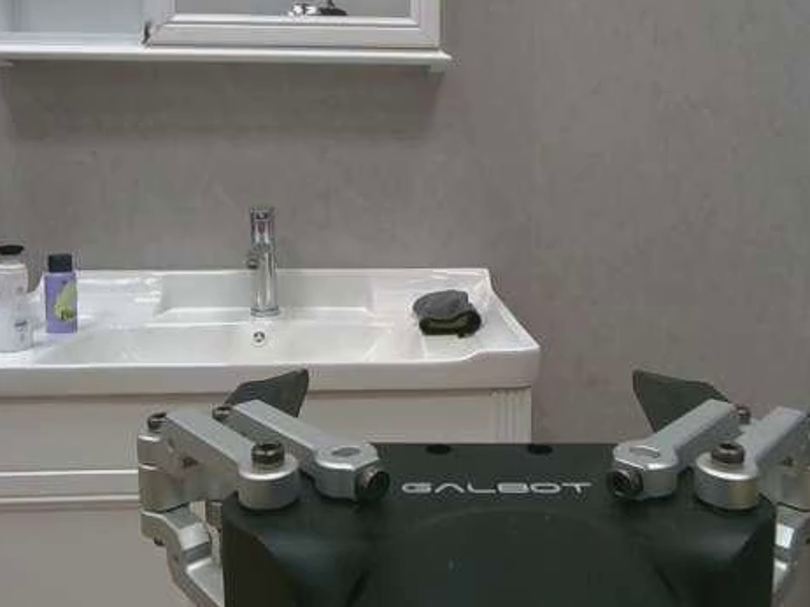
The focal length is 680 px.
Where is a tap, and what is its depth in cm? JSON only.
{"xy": [262, 216], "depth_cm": 114.2}
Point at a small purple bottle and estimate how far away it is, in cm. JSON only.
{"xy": [58, 281], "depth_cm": 103.1}
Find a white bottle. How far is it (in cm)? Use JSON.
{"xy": [13, 304], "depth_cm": 92.2}
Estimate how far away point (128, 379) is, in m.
0.78
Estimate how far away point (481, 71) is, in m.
1.24
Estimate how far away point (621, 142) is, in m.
1.27
